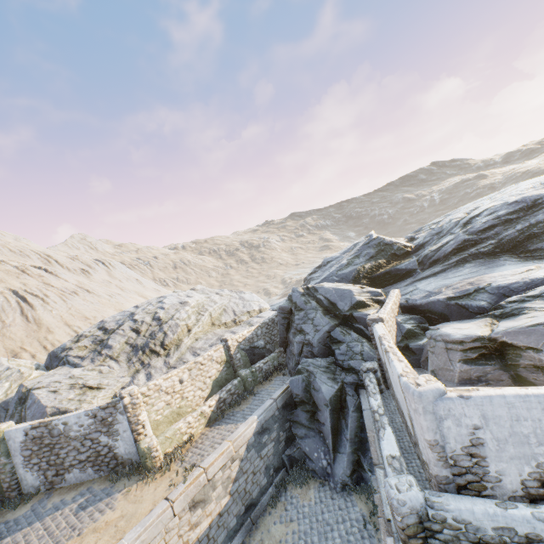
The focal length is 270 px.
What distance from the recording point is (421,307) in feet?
47.6

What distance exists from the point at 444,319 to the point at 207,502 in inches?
513

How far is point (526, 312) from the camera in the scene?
9.59 metres

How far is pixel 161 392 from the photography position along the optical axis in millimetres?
12828

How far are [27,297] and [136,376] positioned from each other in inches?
1490

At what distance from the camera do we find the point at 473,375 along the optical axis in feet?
30.9

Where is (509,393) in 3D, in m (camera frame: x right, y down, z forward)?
(4.66, 2.38, 5.34)

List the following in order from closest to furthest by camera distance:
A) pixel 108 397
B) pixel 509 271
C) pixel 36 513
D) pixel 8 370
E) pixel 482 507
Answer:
pixel 482 507, pixel 36 513, pixel 509 271, pixel 108 397, pixel 8 370

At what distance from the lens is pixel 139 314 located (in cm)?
2347

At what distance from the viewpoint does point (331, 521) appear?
1034 centimetres

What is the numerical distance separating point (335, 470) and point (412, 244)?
18.0 metres

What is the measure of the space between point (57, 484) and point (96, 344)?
10.5 metres

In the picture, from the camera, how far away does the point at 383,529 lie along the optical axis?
917cm

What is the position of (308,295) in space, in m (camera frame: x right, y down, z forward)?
(2.39, 1.51, 17.55)

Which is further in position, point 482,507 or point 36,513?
point 36,513

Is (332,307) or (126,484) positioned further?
(332,307)

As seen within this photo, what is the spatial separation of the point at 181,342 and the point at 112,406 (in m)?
8.11

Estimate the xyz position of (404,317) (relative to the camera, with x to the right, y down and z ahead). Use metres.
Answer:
(7.06, 2.43, 14.53)

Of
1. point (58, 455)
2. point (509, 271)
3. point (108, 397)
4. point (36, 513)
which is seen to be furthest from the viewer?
point (108, 397)

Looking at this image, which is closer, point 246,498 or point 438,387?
point 438,387

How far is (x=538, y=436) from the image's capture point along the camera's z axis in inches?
204

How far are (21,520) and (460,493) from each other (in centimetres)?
1515

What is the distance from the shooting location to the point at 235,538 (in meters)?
10.5
